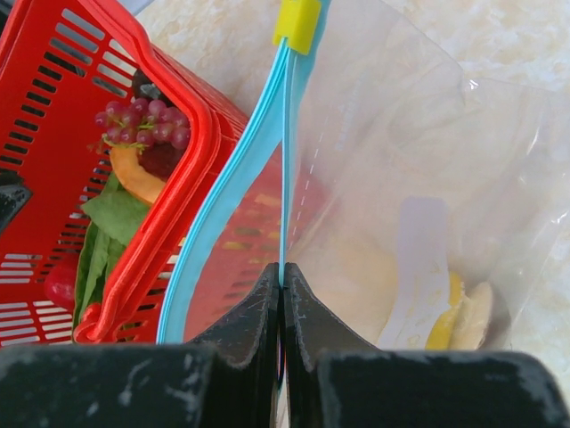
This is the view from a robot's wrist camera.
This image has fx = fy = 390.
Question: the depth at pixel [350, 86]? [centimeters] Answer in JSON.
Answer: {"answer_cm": 39.5}

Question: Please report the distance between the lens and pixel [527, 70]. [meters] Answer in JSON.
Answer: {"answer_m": 0.329}

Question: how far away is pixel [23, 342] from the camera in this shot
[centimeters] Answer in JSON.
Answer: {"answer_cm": 49.1}

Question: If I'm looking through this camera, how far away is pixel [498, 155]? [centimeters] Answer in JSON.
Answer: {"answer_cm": 33.4}

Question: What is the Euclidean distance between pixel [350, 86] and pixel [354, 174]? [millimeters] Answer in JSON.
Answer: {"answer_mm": 90}

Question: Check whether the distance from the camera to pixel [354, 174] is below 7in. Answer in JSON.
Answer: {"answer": false}

